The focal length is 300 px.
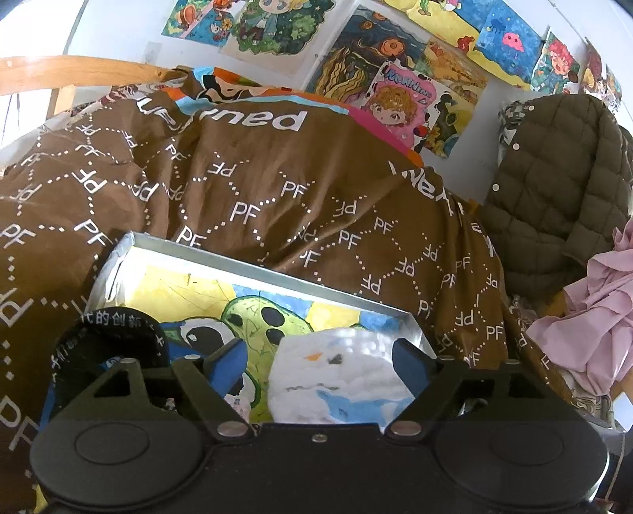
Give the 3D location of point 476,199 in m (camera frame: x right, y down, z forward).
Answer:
(0.600, -0.281, 1.005)

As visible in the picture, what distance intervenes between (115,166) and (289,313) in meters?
0.264

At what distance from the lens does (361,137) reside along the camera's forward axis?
1.670 ft

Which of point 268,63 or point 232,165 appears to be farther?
point 268,63

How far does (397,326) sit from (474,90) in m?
0.933

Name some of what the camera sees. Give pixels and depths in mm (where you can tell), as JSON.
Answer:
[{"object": "brown quilt", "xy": [276, 206], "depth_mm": 378}, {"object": "shallow grey box", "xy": [253, 269], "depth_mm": 293}, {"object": "white cloth", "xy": [337, 375]}]

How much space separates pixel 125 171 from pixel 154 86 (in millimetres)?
424

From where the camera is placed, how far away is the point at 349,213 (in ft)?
1.352

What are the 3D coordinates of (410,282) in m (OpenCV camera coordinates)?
(0.137, 0.015, 0.437)

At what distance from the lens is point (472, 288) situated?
0.446 m

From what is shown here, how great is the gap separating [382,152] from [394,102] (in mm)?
456

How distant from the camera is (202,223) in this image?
1.115 feet

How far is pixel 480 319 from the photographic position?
44.9cm

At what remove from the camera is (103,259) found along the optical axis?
19.4 centimetres

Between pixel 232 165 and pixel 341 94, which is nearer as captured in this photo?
pixel 232 165

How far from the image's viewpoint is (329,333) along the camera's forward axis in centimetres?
23.8

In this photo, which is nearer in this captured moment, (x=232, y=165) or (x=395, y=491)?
(x=395, y=491)

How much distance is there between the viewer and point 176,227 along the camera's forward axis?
31.5 centimetres
